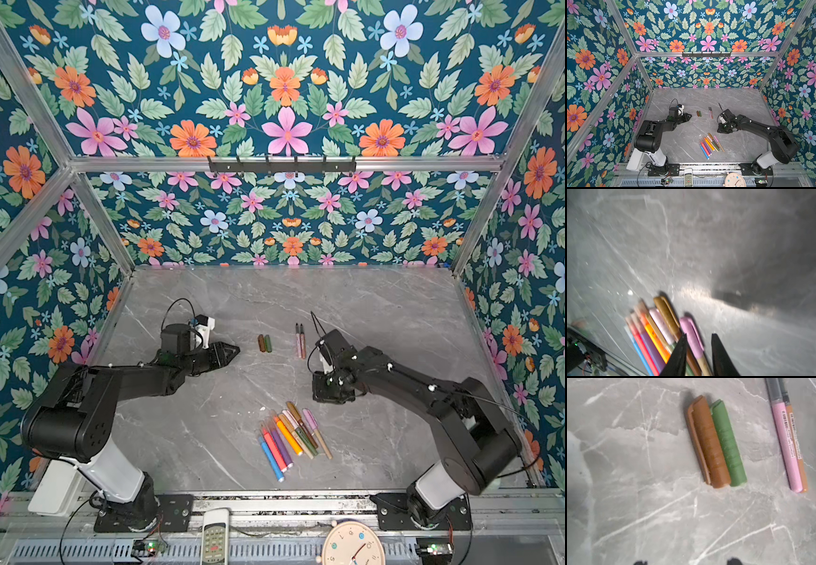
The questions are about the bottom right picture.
(1) For this image, is the camera closer to point [754, 451] or not, when compared with point [710, 456]? (Y/N)
Solution: N.
(2) So is the green cap at [728, 442] further from the camera than 28 cm, would you say? (Y/N)
Solution: N.
(3) Check: point [578, 452] nearer than 5.1 cm to camera? (Y/N)
Solution: N.
(4) what's the real distance point [720, 561] to the green cap at [728, 442]
Report lengths in cm. Tell me briefly.
Solution: About 7.3 cm apart.
(5) distance from point [578, 452] to point [730, 446]? Report lengths in cm. Tell me briefly.
Solution: ~9.9 cm
(6) Judging by depth only, is point [720, 561] nearer to the viewer than point [766, 426]? (Y/N)
Solution: Y.
